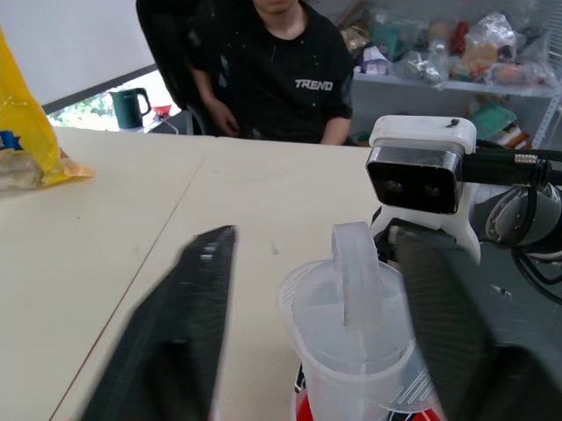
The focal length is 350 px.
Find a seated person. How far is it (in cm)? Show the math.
Pixel: (276, 66)
Edge pixels: (191, 70), (352, 73)
Span in the image = sqrt((352 - 191)^2 + (73 - 70)^2) = 161 px
Real span ≈ 47.9 cm
Distance from the camera = focal length * real span / span in the image = 350 * 47.9 / 161 = 104.1 cm
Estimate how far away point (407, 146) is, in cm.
15.6
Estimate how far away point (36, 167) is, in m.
0.47
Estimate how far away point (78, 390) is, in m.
0.26
